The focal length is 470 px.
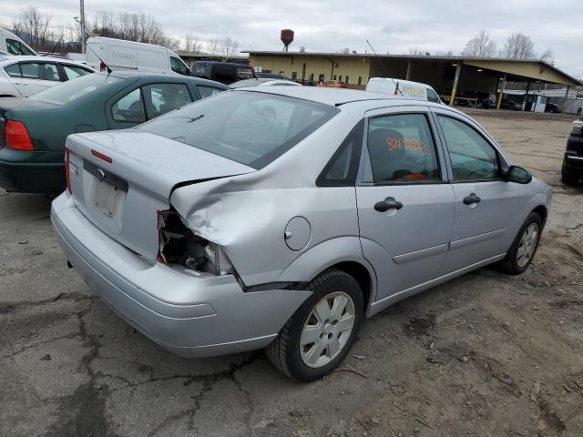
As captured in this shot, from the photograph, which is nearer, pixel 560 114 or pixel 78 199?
pixel 78 199

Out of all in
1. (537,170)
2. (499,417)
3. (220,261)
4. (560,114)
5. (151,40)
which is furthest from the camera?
(151,40)

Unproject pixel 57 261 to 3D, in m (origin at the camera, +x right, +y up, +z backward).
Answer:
(-2.02, -0.37, -4.02)

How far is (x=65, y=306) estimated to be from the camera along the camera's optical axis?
3.34m

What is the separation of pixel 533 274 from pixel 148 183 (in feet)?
13.4

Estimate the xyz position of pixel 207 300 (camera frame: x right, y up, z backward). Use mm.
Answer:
(-377, -369, -2086)

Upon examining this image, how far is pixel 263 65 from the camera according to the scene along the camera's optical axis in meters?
59.3

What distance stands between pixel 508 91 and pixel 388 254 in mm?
84421

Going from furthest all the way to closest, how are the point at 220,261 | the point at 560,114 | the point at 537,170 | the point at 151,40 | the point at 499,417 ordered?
the point at 151,40
the point at 560,114
the point at 537,170
the point at 499,417
the point at 220,261

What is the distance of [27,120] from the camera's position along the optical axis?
4484 mm

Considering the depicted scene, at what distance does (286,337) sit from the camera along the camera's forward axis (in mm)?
2475

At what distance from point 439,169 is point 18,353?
2.95 metres

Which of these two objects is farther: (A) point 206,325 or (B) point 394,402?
(B) point 394,402

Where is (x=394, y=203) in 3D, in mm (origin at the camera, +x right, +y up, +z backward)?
(624, 91, -2814)

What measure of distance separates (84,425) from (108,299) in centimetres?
62

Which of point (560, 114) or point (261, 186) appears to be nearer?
point (261, 186)

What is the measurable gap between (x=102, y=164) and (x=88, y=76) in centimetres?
398

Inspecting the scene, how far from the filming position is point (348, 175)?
8.65 feet

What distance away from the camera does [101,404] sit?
2424mm

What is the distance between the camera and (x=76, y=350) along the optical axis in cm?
285

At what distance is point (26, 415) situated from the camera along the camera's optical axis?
232 centimetres

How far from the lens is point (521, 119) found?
103ft

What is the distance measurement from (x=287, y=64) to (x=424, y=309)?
5550 centimetres
